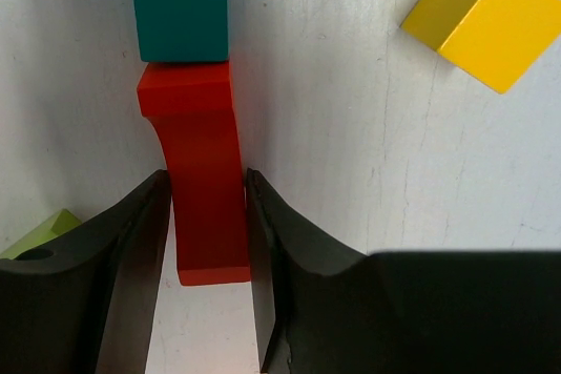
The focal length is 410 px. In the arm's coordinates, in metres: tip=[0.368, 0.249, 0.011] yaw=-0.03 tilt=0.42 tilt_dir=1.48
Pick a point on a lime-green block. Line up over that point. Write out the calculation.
Lime-green block: pixel (62, 221)
Where the gripper would land: (207, 179)
Gap right in the picture ≈ -0.055 m
Gap up in the picture ≈ -0.017 m
Picture right, in the arm's axes = (cos(yaw), sin(yaw)) = (cos(-0.03), sin(-0.03)) = (1.000, -0.030)
Picture up, in the arm's axes = (-sin(yaw), cos(yaw)) = (0.030, 1.000)
Move = gap right × picture right + gap up × picture up = -0.055 × (1.000, -0.030) + (-0.017) × (0.030, 1.000) = (-0.056, -0.015) m
Target = tip + move = (0.368, 0.249) + (-0.056, -0.015) = (0.312, 0.234) m
Length of the move = √((-0.056)² + (-0.015)²) = 0.058 m
Already lined up (within 0.02 m)? 0.058 ≥ 0.02, so no
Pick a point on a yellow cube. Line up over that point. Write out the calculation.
Yellow cube: pixel (490, 19)
Where the gripper would land: (207, 179)
Gap right in the picture ≈ 0.070 m
Gap up in the picture ≈ 0.062 m
Picture right, in the arm's axes = (cos(yaw), sin(yaw)) = (cos(-0.03), sin(-0.03)) = (1.000, -0.030)
Picture up, in the arm's axes = (-sin(yaw), cos(yaw)) = (0.030, 1.000)
Move = gap right × picture right + gap up × picture up = 0.070 × (1.000, -0.030) + 0.062 × (0.030, 1.000) = (0.072, 0.060) m
Target = tip + move = (0.368, 0.249) + (0.072, 0.060) = (0.440, 0.309) m
Length of the move = √(0.072² + 0.060²) = 0.094 m
Already lined up (within 0.02 m)? 0.094 ≥ 0.02, so no
